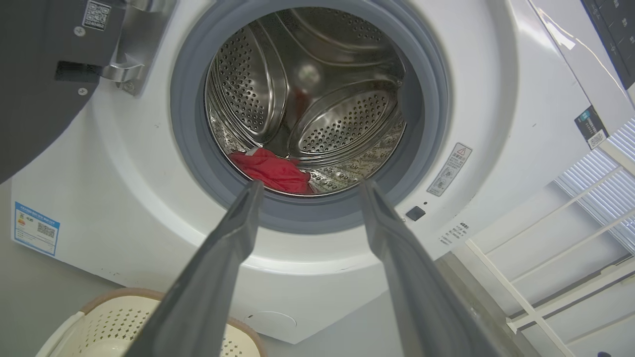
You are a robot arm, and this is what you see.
In three-dimensional space, how far apart are the washing machine at (x=556, y=34) and point (x=299, y=177)? roughly 437 millimeters
Less than 100 millimeters between the lens and the washing machine at (x=556, y=34)? Answer yes or no. no
I want the one farther from the camera, point (x=300, y=247) or point (x=438, y=95). point (x=300, y=247)
Quick sanity check: point (x=540, y=139) more than 700 millimeters out from the camera? Answer yes or no. no
Estimate the camera's range to point (x=267, y=279). roughly 441 millimeters
How far away from the viewer does point (x=299, y=177) sit? roughly 533 millimeters
How much distance lies between point (x=540, y=139) and point (x=362, y=44), point to point? roughly 433 millimeters
Point (x=464, y=44): less than 550 millimeters from camera? Answer yes or no. yes
